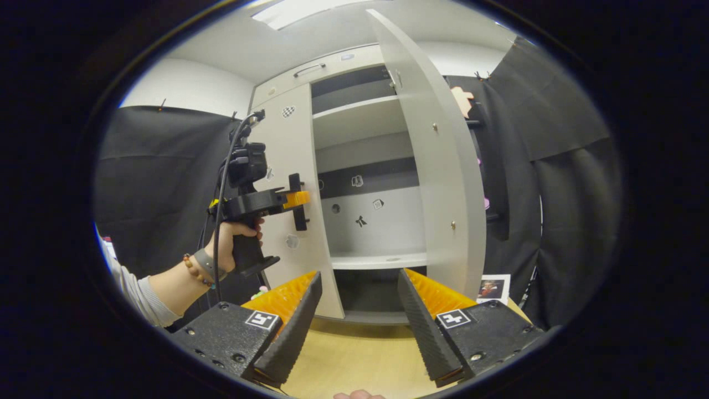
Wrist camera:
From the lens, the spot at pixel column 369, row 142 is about 0.597 meters away.
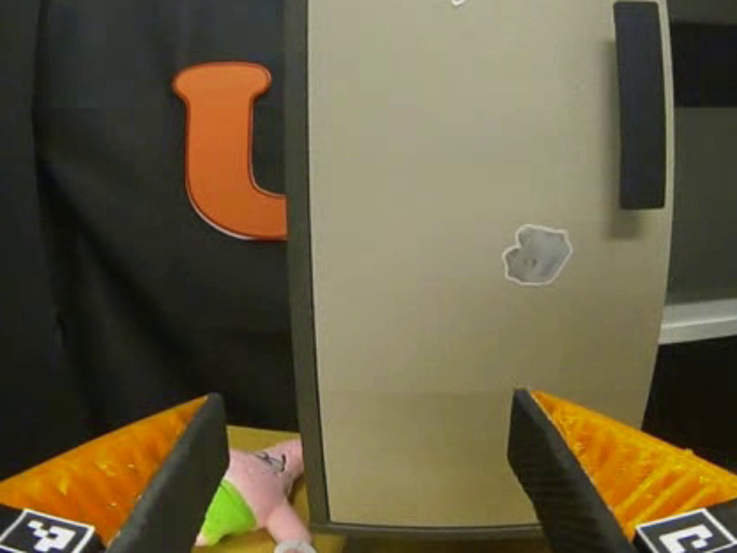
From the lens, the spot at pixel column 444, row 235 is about 0.361 meters away.
